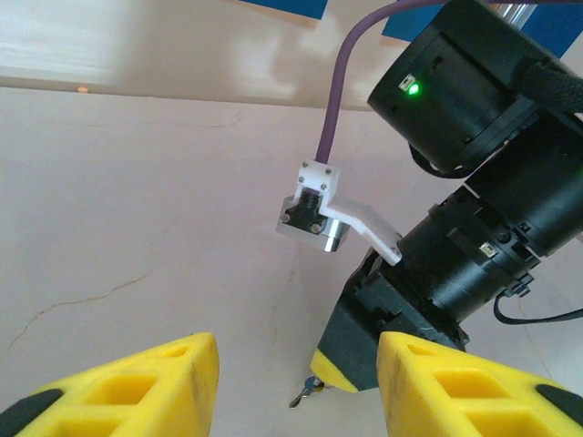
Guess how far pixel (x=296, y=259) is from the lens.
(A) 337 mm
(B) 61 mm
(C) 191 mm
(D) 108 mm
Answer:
(A)
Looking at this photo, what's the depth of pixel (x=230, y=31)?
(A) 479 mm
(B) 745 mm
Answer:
(A)
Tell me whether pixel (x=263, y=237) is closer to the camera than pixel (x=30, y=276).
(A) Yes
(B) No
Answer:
(B)
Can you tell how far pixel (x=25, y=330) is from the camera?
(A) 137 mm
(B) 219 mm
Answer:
(B)
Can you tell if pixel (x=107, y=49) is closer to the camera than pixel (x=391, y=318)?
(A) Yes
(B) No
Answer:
(B)
